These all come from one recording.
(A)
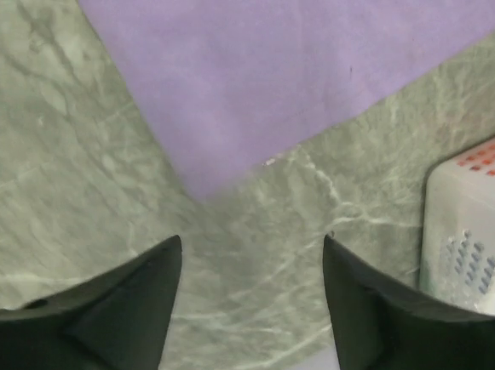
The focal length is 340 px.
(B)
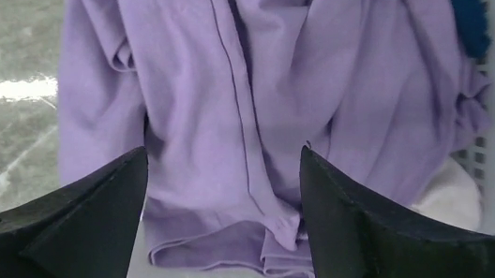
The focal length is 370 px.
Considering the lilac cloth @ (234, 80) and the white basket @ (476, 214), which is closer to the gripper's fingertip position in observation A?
lilac cloth
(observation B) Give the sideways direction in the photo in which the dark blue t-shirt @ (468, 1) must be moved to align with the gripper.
left
